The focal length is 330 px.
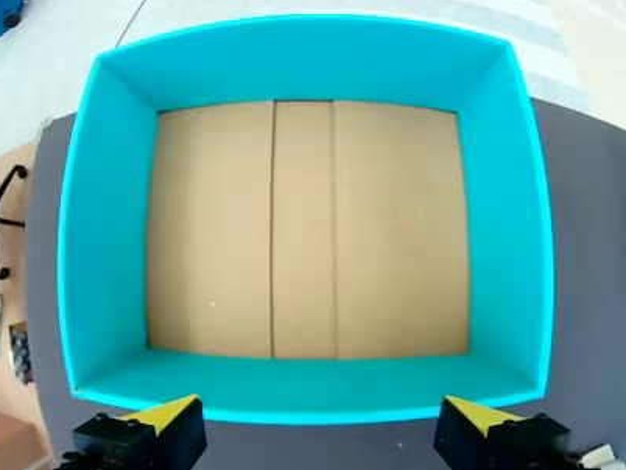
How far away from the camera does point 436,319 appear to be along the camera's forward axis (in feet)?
1.056

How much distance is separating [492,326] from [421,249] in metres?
0.109

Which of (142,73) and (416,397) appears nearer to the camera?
(416,397)

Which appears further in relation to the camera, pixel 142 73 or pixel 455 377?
pixel 142 73

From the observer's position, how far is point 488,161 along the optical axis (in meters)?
0.284

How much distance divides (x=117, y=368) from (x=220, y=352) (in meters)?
0.112

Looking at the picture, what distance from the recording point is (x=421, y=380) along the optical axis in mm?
242

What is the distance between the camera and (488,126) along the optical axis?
277 millimetres

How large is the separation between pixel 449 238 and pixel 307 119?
201mm

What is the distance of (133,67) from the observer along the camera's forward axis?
0.255m

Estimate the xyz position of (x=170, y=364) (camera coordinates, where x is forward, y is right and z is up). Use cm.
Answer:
(27.8, -13.9, -12.1)

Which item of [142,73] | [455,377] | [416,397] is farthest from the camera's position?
[142,73]

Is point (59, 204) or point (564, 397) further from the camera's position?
point (59, 204)

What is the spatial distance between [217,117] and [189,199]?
10.1 cm

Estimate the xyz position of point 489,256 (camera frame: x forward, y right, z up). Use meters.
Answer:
(0.286, 0.170, -0.016)

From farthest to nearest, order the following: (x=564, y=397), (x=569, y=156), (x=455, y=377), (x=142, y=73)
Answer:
(x=569, y=156), (x=564, y=397), (x=142, y=73), (x=455, y=377)

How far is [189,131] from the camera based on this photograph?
0.353m

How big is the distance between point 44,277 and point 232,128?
1.085 feet

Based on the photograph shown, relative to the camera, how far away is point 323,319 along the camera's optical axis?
32.4 centimetres

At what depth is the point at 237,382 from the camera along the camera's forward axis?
0.245m

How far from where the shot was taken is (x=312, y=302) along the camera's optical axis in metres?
0.327

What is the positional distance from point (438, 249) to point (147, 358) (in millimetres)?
325

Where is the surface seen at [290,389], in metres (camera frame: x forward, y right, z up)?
(0.232, -0.018, -0.118)
